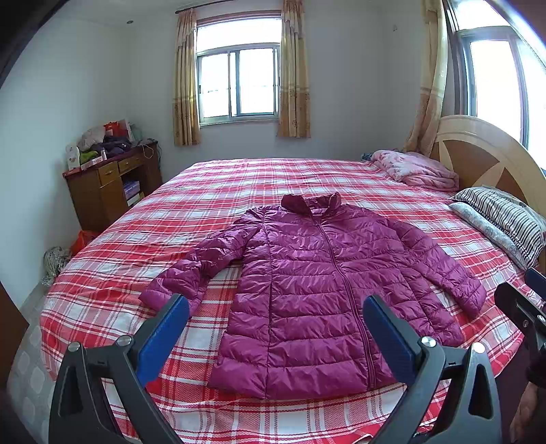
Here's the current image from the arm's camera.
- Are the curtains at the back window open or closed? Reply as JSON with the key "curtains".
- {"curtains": "open"}
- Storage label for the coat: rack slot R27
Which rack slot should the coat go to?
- Rack slot R27
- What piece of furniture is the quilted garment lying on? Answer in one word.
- Bed
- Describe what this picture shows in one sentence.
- A long purple quilted coat is spread out on a bed with a red and white plaid cover, in a room with windows, curtains and a wooden cabinet in the corner.
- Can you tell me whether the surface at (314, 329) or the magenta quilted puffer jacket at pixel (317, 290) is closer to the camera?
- The surface at (314, 329)
